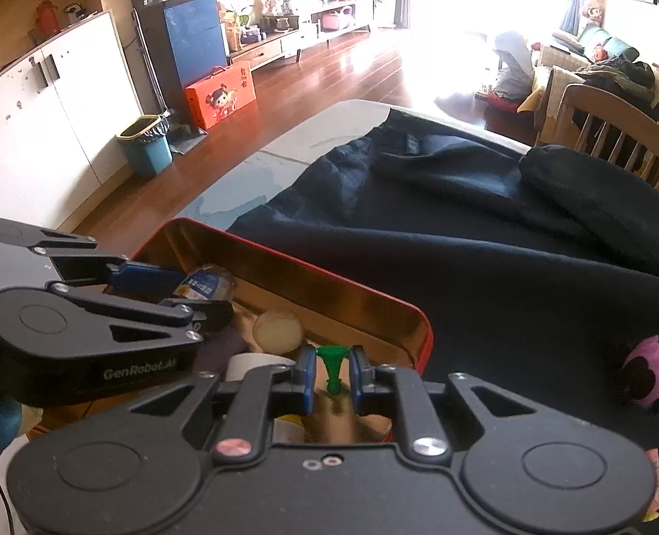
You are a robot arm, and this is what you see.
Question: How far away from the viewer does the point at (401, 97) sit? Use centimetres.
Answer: 220.5cm.

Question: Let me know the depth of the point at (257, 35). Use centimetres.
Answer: 212.4cm.

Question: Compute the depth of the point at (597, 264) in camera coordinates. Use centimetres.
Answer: 18.4cm.

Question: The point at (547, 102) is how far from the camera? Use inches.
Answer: 51.4in.

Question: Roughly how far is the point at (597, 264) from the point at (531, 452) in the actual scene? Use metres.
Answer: 0.210m.

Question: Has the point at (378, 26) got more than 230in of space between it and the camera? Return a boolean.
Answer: False

